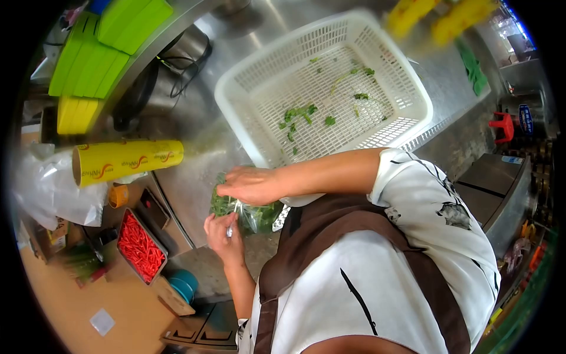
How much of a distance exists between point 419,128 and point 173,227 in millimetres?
815

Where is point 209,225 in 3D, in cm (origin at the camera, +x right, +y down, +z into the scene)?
(-16.4, 9.9, 35.0)

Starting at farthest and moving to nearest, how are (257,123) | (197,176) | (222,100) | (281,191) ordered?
1. (197,176)
2. (257,123)
3. (222,100)
4. (281,191)

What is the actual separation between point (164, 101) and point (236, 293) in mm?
567

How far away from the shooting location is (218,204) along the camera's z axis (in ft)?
1.375

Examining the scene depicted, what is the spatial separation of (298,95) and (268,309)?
48.4cm

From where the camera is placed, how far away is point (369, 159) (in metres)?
0.270

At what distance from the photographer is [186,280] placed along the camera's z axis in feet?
4.487

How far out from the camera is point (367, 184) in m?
0.269

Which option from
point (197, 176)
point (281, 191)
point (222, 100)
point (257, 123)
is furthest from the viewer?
point (197, 176)

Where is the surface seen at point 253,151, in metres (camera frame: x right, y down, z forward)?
(-0.070, -0.055, 0.374)

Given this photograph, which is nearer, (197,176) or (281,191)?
(281,191)

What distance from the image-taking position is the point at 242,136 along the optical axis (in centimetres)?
36.8

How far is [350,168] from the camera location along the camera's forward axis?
0.276m

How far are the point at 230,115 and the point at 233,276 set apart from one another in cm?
35.0

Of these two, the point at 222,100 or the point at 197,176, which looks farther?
the point at 197,176

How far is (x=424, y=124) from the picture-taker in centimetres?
33.0

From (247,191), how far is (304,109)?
0.934 ft

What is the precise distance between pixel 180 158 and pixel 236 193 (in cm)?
33.0

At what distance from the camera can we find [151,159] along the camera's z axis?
374 mm

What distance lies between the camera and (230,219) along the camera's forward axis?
13.98 inches

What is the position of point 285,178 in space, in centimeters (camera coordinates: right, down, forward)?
(-0.3, 0.1, 30.2)
